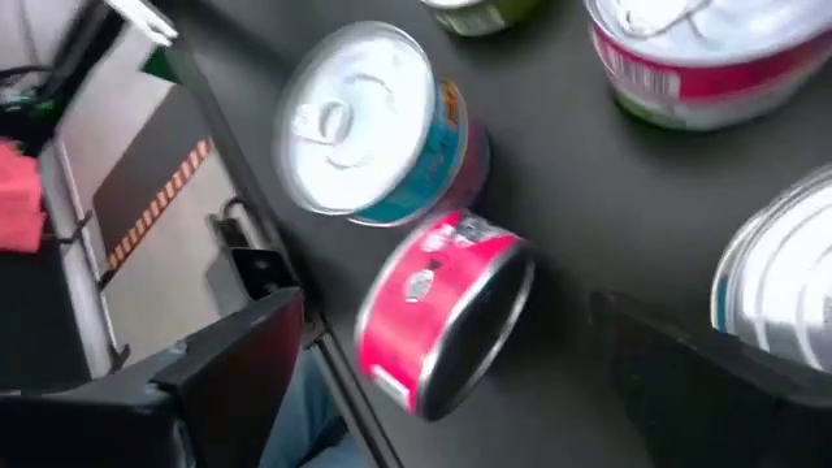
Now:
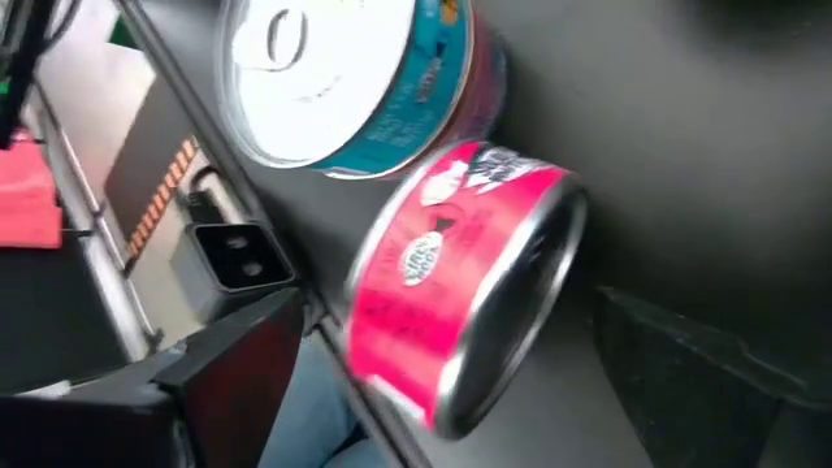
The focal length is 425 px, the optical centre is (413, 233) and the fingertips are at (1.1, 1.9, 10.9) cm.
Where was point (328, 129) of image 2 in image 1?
[359, 190]
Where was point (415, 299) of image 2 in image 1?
[411, 313]
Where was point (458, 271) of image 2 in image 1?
[441, 297]
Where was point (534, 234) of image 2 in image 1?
[491, 279]
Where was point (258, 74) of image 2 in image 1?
[311, 144]
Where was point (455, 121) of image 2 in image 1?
[450, 192]
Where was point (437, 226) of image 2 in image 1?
[430, 266]
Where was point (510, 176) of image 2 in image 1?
[480, 238]
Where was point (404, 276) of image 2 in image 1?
[406, 296]
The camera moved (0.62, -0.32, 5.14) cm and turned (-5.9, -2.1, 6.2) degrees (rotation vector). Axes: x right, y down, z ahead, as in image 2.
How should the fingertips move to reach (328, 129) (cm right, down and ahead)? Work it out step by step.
In image 1: (359, 190)
Lens distortion: small
With the camera's turn undone = (359, 190) rotated by (5.9, 2.1, -6.2) degrees = (367, 151)
Shift in x = 367 - 328 = 39 px
Pixels from centre = 367 - 413 = -46 px
Depth = (focal length · move right - pixels from centre · move ahead) / shift = (425 · 0.62 - (-46) · 5.14) / 39 = (263.5 - (-236.44)) / 39 = 499.94 / 39 = 12.8 cm
Right of the camera = (x - centre x) · depth / focal length = (328 - 413) · 12.8 / 425 = -2.6 cm
Down from the camera = (y - centre y) · depth / focal length = (129 - 233) · 12.8 / 425 = -3.1 cm
Offset = (right, down, depth) - fingertips = (-2.6, -3.1, 12.8) - (1.1, 1.9, 10.9) = (-3.7, -5.0, 1.9) cm
Between the fingers? no
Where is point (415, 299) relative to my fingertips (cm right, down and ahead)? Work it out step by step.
In image 1: (411, 313)
Lens distortion: small
With the camera's turn undone = (411, 313) rotated by (5.9, 2.1, -6.2) degrees = (433, 267)
Shift in y = 267 - 299 = -32 px
Pixels from centre = 267 - 233 = 34 px
Depth = (focal length · move down - pixels from centre · move ahead) / shift = (425 · (-0.32) - 34 · 5.14) / (-32) = (-136 - 174.76) / (-32) = -310.76 / (-32) = 9.7 cm
Right of the camera = (x - centre x) · depth / focal length = (415 - 413) · 9.7 / 425 = 0.0 cm
Down from the camera = (y - centre y) · depth / focal length = (299 - 233) · 9.7 / 425 = 1.5 cm
Offset = (right, down, depth) - fingertips = (0.0, 1.5, 9.7) - (1.1, 1.9, 10.9) = (-1.1, -0.4, -1.2) cm
Between the fingers? yes
